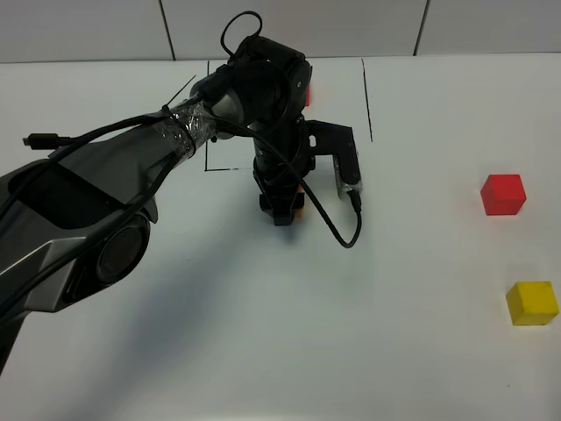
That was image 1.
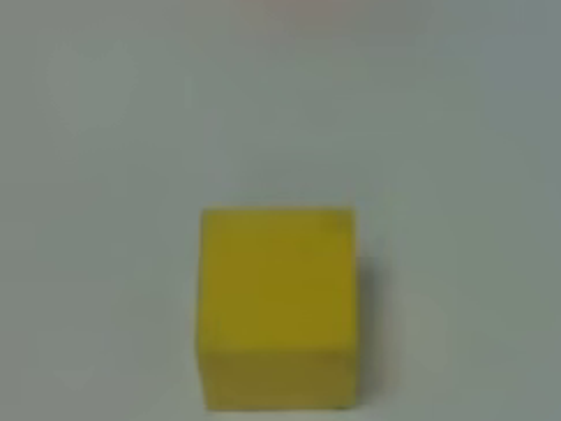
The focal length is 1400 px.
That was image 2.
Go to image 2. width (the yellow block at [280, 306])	4 cm.
